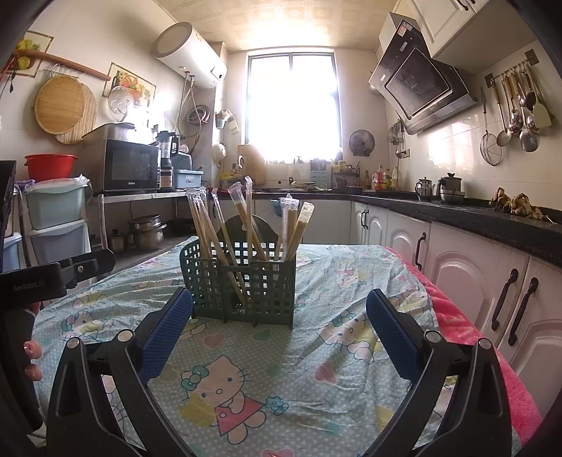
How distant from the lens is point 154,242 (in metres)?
1.16

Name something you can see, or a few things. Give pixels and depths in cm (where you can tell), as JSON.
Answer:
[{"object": "Hello Kitty cloth", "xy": [316, 352], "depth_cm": 24.4}, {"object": "black counter", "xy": [492, 218]}]

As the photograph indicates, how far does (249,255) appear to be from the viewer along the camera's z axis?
314 mm

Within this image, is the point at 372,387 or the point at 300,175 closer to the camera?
the point at 372,387

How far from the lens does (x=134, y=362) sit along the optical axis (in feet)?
0.18

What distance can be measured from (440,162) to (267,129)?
1886 mm

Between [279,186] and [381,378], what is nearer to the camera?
[381,378]

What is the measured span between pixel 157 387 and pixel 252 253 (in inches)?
9.03

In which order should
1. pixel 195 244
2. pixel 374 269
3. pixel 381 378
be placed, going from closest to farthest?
1. pixel 381 378
2. pixel 195 244
3. pixel 374 269

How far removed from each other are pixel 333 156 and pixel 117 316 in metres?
2.37

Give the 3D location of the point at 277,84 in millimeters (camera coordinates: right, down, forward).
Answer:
(-21, -1833, 2245)

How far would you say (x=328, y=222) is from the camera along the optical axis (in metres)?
1.79

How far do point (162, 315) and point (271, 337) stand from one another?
233mm

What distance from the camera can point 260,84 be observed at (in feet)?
7.45

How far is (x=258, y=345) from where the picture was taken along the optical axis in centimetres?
26.1

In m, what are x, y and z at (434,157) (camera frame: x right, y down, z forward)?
(1.123, -0.532, 1.200)

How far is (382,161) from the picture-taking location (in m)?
2.09

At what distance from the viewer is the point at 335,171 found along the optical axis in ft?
7.09
